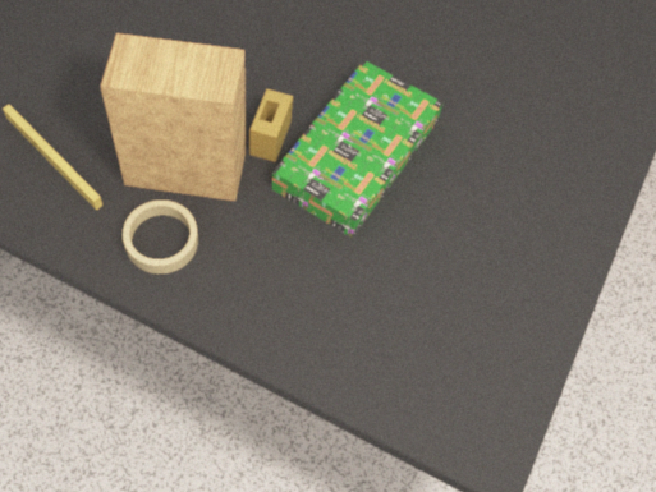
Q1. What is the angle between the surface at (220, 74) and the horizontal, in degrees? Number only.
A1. 0

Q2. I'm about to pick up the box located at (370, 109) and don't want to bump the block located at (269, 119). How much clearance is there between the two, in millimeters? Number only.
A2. 21

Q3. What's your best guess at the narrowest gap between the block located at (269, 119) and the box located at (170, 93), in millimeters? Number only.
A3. 7

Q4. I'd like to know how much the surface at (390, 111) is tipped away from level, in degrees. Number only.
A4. 0

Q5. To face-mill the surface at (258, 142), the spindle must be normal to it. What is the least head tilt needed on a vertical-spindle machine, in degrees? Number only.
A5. 90

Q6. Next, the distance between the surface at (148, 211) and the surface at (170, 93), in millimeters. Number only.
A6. 206

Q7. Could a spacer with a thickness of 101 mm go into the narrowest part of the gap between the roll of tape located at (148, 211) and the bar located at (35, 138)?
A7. nope

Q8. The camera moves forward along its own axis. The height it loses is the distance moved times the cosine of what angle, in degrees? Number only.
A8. 27

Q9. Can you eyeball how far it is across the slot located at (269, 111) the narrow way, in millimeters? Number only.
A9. 18

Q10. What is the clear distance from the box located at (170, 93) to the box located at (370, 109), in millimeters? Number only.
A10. 44

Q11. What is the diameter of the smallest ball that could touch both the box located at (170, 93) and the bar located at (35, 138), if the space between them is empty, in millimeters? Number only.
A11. 40

